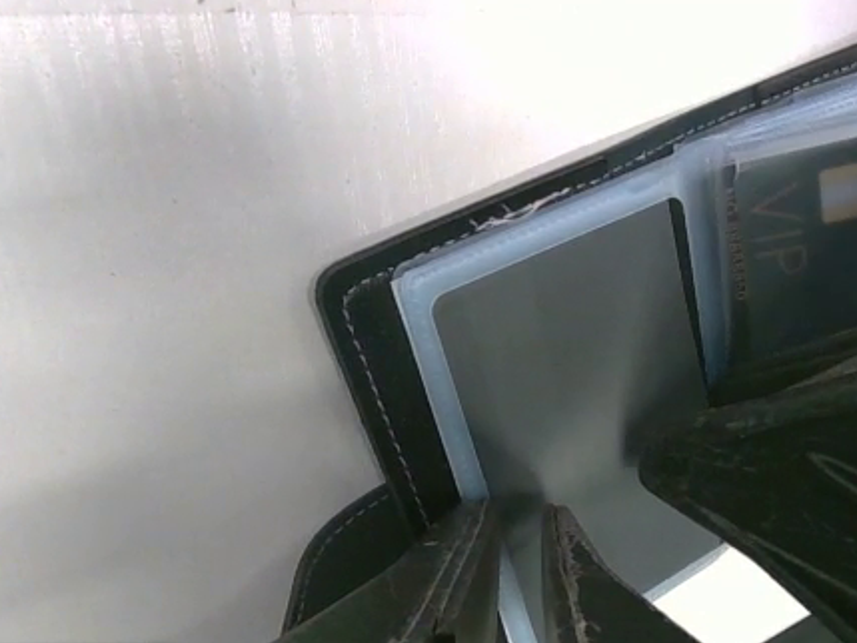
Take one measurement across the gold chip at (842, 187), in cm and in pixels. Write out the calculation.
Actual size ≈ 1.1 cm
Edge pixels: (841, 163), (845, 221)
Apparent size = √((845 - 841)² + (221 - 163)²) = 58 px
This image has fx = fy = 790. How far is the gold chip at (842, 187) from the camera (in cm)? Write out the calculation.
Depth = focal length × actual size / apparent size = 790 × 1.1 / 58 = 15.0 cm
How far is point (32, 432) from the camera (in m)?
0.108
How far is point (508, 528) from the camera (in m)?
0.153
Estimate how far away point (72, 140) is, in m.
0.100
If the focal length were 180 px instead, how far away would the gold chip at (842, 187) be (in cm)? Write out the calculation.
Depth = focal length × actual size / apparent size = 180 × 1.1 / 58 = 3.4 cm
